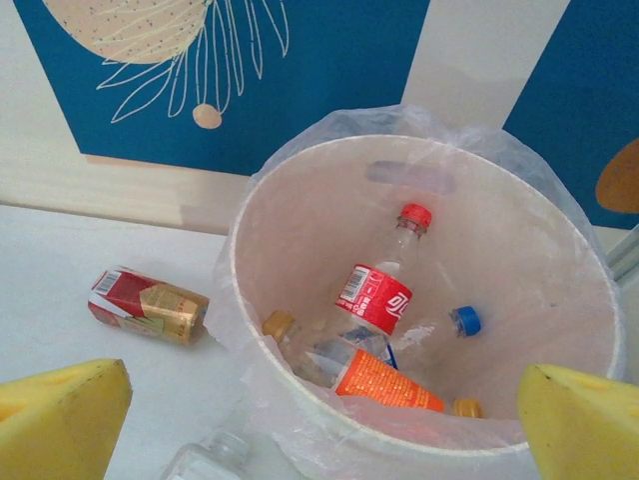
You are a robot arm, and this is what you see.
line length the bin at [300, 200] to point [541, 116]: 301 mm
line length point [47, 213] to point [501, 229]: 669 mm
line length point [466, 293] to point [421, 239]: 80 mm
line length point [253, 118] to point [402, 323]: 298 mm
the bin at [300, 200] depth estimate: 355 mm
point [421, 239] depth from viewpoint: 397 mm
